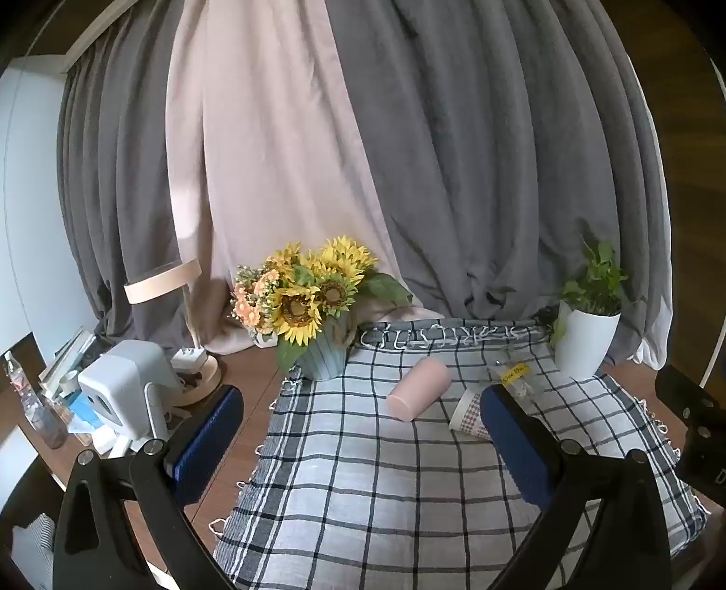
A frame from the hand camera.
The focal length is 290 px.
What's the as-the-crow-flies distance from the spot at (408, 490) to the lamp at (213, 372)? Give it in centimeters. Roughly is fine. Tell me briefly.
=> About 49 centimeters.
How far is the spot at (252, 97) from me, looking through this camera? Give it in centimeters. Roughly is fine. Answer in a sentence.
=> The spot at (252, 97) sits about 48 centimeters away.
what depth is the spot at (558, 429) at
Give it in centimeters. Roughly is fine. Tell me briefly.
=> 36 centimeters or so.
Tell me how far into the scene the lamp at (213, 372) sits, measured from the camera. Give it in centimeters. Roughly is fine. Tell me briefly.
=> Roughly 58 centimeters from the viewpoint.
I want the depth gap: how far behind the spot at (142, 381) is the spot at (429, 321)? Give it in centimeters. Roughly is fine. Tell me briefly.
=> About 32 centimeters.
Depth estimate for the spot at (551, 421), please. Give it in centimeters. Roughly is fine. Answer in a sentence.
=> I'd say 38 centimeters.
